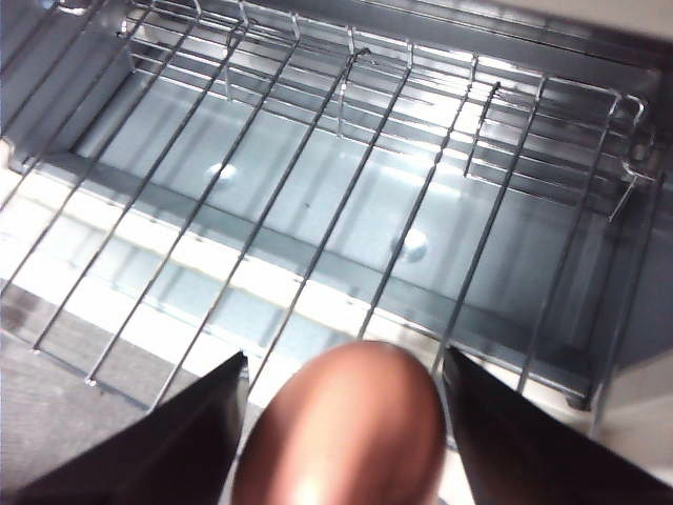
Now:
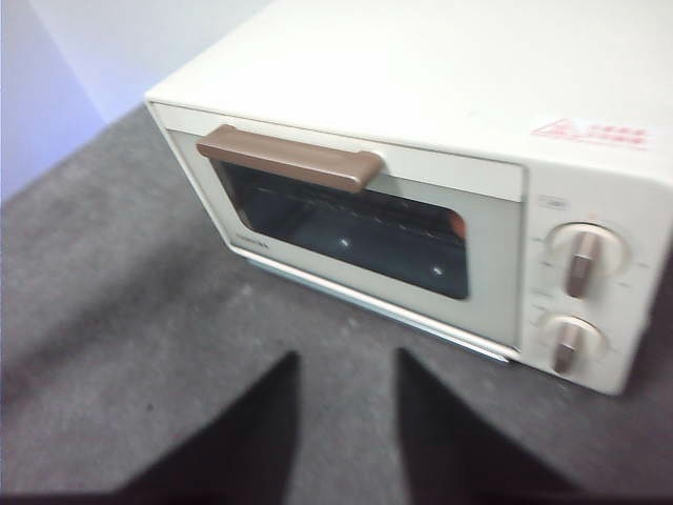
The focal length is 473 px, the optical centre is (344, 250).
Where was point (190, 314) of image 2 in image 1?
out of view
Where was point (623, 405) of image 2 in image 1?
out of view
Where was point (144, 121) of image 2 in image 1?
out of view
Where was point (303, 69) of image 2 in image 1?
out of view
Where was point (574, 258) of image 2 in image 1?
out of view
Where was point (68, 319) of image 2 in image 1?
out of view
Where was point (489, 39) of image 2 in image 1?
out of view
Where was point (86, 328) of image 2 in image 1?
out of view
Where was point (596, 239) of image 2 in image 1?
out of view
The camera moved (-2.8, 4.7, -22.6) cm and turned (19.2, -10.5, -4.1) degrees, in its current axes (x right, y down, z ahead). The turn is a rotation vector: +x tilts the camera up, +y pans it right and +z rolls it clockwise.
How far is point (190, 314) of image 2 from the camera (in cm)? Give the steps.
In image 1: out of view, so can't triangulate
Estimated depth ≈ 47.9 cm
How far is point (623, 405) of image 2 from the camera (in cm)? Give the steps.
In image 1: out of view, so can't triangulate
Estimated depth ≈ 33.1 cm
